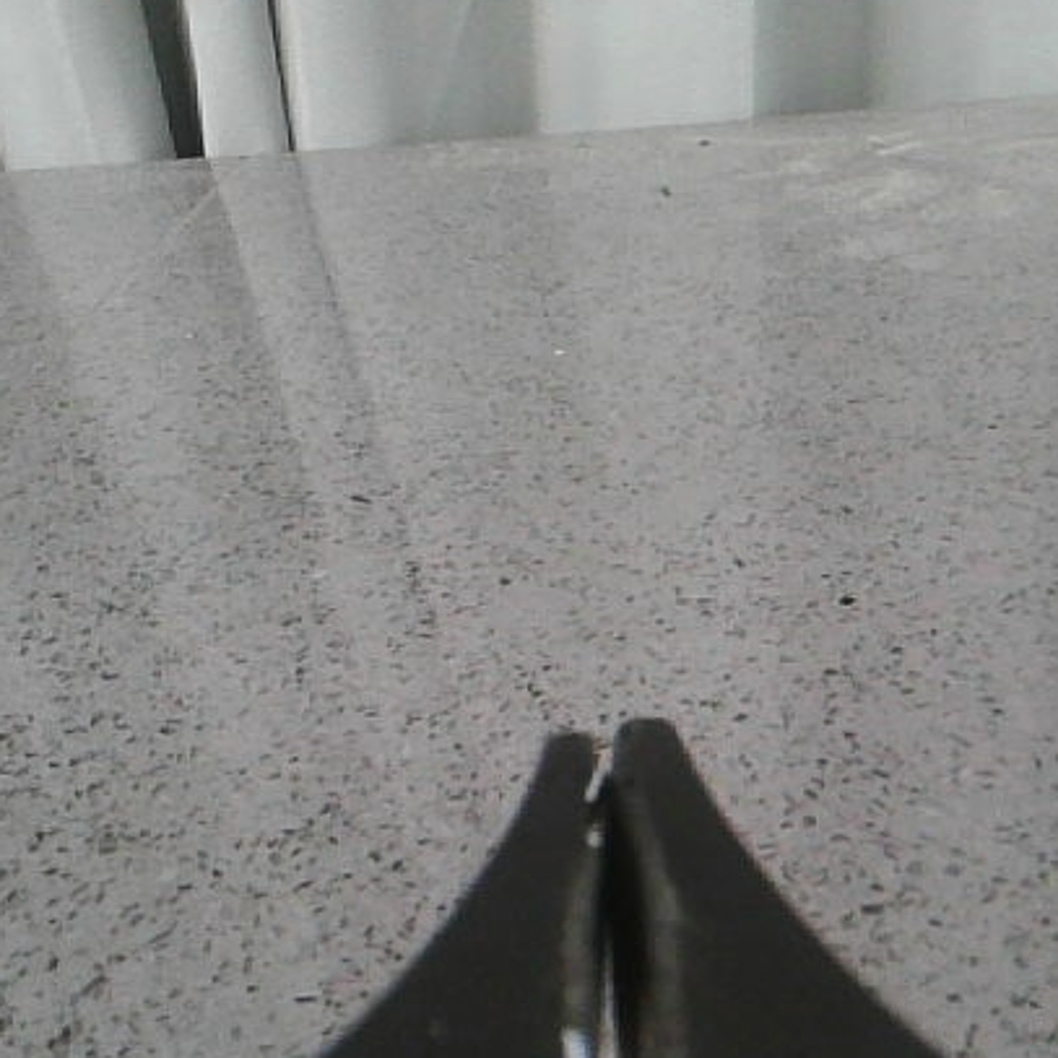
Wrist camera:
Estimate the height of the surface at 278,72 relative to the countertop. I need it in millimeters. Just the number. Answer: 38
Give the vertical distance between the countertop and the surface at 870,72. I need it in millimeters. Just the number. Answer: 16
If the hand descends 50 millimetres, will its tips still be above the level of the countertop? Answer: Yes.
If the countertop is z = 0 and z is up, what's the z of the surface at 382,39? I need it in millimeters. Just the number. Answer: 50
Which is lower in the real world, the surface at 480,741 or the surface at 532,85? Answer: surface at 480,741
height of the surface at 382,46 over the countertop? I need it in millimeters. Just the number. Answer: 47
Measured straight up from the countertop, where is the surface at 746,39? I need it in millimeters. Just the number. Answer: 37
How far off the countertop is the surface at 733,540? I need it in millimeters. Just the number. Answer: 0
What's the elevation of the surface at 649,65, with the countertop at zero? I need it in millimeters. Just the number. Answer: 28
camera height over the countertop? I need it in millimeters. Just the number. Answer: 155
